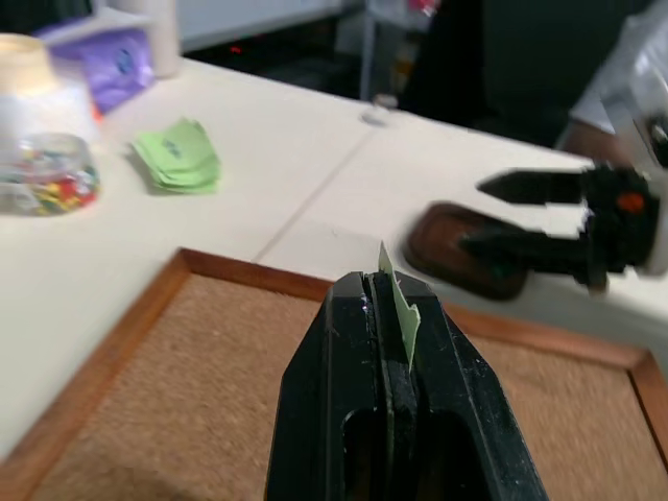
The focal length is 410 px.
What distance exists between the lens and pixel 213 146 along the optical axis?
1.339 ft

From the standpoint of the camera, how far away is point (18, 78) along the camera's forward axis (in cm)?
33.5

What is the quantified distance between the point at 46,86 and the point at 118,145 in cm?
7.3

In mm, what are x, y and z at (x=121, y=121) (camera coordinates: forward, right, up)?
(434, -227, 140)

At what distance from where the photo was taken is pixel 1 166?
12.27 inches

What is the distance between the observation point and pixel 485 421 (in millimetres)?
58

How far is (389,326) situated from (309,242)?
25.0 cm

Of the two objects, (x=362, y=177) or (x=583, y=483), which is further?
(x=362, y=177)

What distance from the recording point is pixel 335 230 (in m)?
0.336

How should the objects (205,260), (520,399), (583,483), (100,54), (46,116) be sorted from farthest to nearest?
1. (100,54)
2. (46,116)
3. (205,260)
4. (520,399)
5. (583,483)

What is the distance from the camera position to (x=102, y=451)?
17.5 centimetres

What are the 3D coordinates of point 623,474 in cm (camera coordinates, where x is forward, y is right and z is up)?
(19.7, 14.0, -10.7)

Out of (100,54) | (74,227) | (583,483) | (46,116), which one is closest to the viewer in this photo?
(583,483)

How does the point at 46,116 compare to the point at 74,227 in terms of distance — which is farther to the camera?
the point at 46,116

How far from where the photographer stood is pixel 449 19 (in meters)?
0.796

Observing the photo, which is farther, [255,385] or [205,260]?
[205,260]

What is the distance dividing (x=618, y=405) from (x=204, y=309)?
240 mm

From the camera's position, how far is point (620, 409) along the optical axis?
224 millimetres

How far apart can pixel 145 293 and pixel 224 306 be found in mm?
46

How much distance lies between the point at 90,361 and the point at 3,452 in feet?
0.162

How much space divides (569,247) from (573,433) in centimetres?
10.8

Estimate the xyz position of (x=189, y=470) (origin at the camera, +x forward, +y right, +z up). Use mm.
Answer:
(173, -61, -92)

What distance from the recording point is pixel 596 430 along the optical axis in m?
0.213
